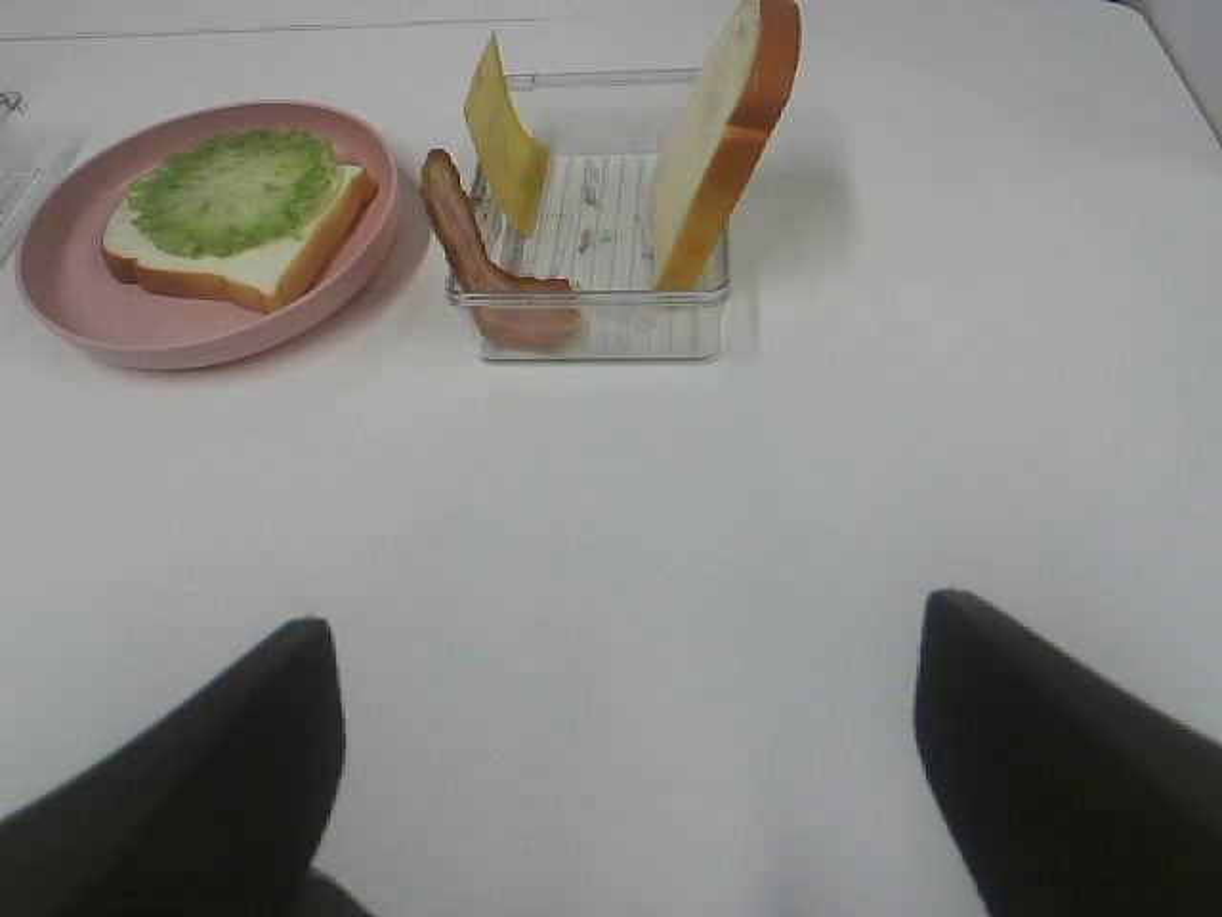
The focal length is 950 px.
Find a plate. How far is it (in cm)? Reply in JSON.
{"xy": [128, 325], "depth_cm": 51.0}
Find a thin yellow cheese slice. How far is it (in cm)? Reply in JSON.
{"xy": [516, 157], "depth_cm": 54.5}
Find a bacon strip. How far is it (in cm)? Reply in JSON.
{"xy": [520, 329], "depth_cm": 46.1}
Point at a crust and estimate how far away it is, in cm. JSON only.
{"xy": [770, 85], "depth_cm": 40.7}
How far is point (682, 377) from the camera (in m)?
0.466
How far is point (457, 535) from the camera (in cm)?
41.6
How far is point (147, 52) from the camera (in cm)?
69.9
